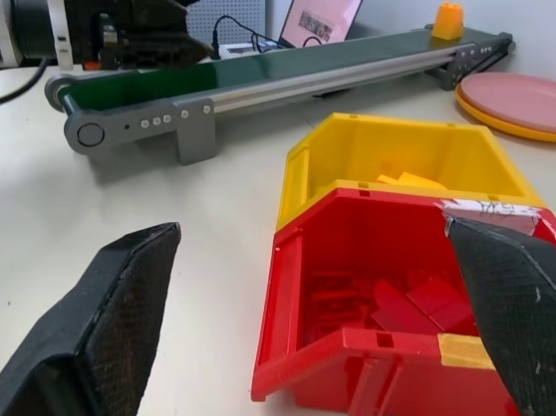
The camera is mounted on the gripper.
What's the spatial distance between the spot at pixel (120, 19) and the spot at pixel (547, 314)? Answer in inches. 12.5 in
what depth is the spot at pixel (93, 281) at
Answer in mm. The camera is 70 mm from the spot at pixel (93, 281).
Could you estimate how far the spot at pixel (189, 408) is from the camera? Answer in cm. The spot at pixel (189, 408) sits about 22.7 cm away.
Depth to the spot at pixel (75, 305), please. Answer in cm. 6.4 cm or so.
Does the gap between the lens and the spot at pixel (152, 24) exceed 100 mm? Yes.
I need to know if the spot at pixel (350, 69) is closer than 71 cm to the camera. Yes.
